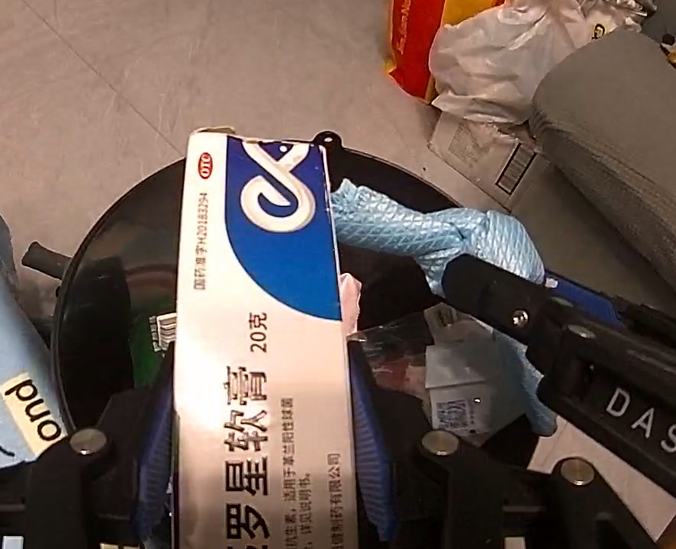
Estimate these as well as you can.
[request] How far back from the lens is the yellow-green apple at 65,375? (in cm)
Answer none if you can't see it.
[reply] none
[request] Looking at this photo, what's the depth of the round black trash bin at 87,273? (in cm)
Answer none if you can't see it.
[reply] The round black trash bin at 87,273 sits about 17.8 centimetres away.
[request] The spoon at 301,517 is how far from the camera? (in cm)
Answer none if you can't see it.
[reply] none
